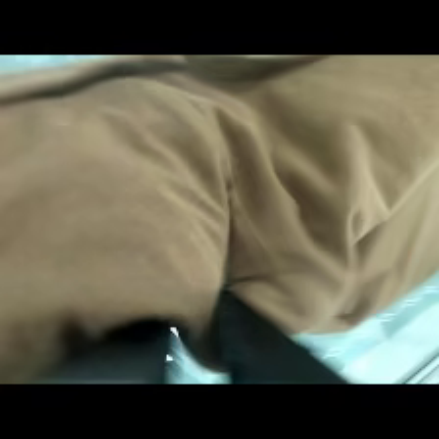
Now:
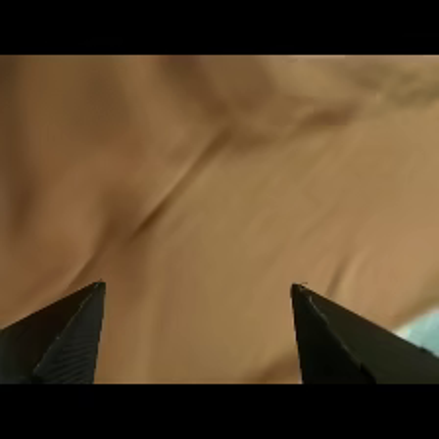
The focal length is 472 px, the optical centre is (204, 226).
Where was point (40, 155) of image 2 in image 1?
out of view
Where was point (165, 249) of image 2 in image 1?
out of view
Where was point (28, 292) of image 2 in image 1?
out of view
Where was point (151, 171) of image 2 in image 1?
out of view
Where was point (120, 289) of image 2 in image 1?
out of view
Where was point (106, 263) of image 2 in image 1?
out of view
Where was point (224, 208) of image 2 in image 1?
out of view
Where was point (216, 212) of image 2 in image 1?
out of view
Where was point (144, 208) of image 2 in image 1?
out of view
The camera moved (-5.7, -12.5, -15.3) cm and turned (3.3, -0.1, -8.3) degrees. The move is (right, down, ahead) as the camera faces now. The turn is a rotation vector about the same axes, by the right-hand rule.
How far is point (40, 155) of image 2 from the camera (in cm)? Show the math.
Same point in image 1: out of view, so can't triangulate
Estimated depth ≈ 26.0 cm
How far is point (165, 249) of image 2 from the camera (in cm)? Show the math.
Same point in image 1: out of view, so can't triangulate
Estimated depth ≈ 32.1 cm
